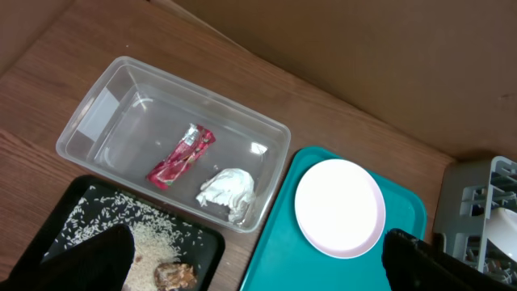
Where's the black tray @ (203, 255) relative to you, gripper frame, all three ways, in cm? Count right and down and forward as positive.
[-9.7, 30.0, 25.6]
What is the remaining forward travel for the fingers to reach the red wrapper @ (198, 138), in cm?
36.5
